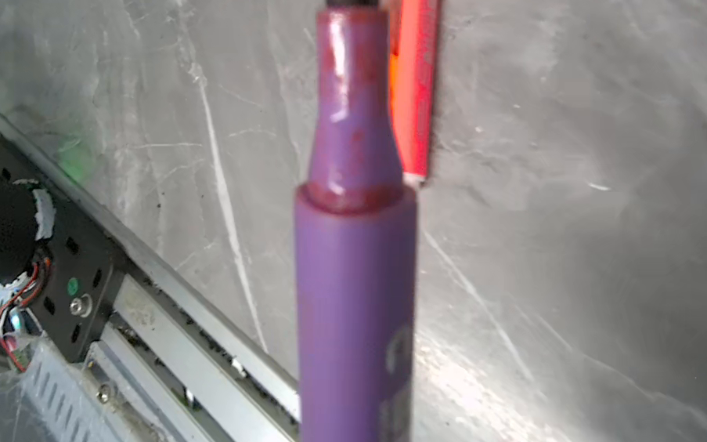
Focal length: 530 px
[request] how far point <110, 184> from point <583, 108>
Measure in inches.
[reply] 11.2
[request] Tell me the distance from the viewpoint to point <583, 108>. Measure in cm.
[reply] 18.9
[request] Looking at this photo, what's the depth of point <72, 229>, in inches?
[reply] 13.2
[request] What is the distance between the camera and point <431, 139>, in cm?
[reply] 22.0
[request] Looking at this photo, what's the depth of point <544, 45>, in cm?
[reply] 19.8
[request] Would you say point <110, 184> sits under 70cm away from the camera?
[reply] yes
